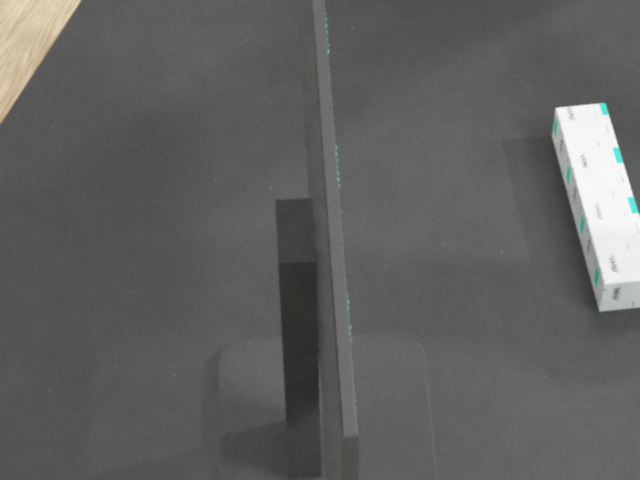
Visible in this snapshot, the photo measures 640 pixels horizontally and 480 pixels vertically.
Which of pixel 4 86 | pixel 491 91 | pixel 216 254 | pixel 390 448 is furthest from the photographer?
pixel 4 86

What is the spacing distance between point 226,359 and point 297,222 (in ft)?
0.947

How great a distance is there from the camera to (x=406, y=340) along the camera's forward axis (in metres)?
1.484

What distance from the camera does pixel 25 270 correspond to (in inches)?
60.96

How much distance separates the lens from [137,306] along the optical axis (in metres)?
1.523

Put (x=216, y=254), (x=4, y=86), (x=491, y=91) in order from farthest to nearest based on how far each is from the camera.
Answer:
(x=4, y=86), (x=491, y=91), (x=216, y=254)

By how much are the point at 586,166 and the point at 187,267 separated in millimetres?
354

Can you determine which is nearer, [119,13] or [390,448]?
[390,448]

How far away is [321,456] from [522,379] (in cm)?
18.1

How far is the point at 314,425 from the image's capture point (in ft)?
4.417

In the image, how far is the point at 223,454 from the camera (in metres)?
1.418

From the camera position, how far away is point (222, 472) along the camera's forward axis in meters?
1.408

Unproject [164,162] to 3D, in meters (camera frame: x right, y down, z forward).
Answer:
(-0.139, -0.069, 1.623)

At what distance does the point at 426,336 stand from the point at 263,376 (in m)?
0.142

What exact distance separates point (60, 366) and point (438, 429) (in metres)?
0.313

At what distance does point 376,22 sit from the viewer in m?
1.732

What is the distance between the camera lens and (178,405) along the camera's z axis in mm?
1459

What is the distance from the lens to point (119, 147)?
1.636 m

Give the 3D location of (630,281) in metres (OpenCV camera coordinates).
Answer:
(0.254, 0.034, 1.484)

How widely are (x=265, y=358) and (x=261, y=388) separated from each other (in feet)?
0.097

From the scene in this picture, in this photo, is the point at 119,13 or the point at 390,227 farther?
the point at 119,13

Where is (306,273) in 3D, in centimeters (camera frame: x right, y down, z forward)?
(-0.9, 2.2, 120.3)

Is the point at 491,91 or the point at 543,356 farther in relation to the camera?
the point at 491,91
